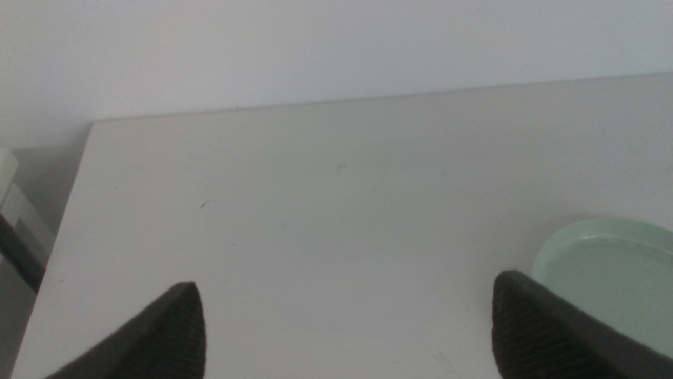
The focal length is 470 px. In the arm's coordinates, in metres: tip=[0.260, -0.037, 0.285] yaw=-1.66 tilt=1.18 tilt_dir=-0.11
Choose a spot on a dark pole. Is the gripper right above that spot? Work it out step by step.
Dark pole: pixel (17, 254)
Spot straight below the gripper: below the image
Error right in the image ≈ -0.273 m
Error up in the image ≈ 0.198 m
Image right, in the arm's axes = (cos(yaw), sin(yaw)) = (cos(-1.66), sin(-1.66)) = (-0.089, -0.996)
Image up, in the arm's axes = (-sin(yaw), cos(yaw)) = (0.996, -0.089)
Move = error right × image right + error up × image up = -0.273 × (-0.089, -0.996) + 0.198 × (0.996, -0.089) = (0.222, 0.254) m
Goal = tip + move = (0.260, -0.037) + (0.222, 0.254) = (0.482, 0.217) m
Length of the move = √(0.222² + 0.254²) = 0.337 m
Lined up (within 0.02 m)? 0.337 ≥ 0.02, so no
